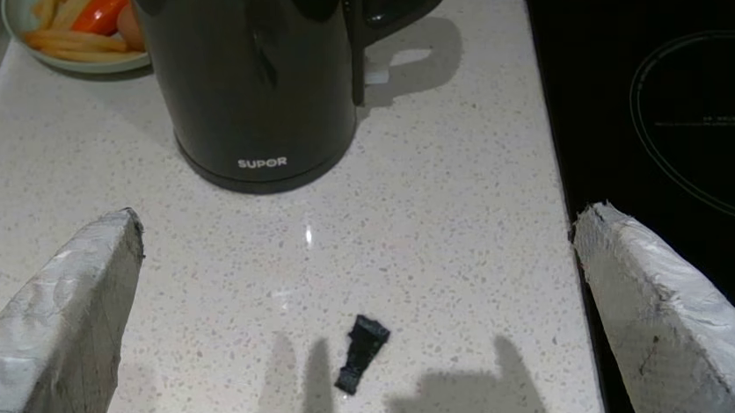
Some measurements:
### Is distance camera to point (397, 23) smaller than 20 cm?
No.

### Is point (555, 55) or point (183, 191) the nearer one?
Point (183, 191).

### Along the viewing direction, how far away is point (528, 94)? Round it.
Roughly 48 cm.

### closest to cam between point (447, 5) and point (383, 126)?
Point (383, 126).

### how far is it point (327, 336) to point (555, 55)
Round it.
Roughly 31 cm.

### What distance is point (327, 336) from the camera at? Round it.
Roughly 36 cm.

